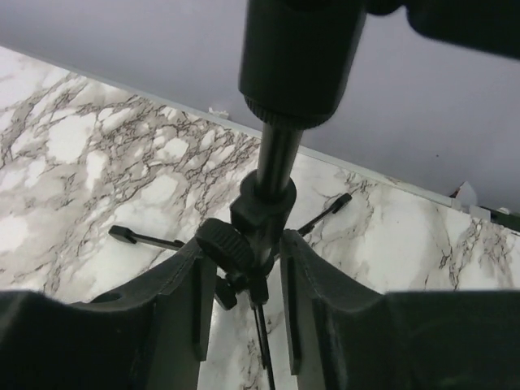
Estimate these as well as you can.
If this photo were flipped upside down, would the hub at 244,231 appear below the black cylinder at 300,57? no
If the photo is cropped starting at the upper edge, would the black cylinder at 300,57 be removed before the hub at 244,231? yes
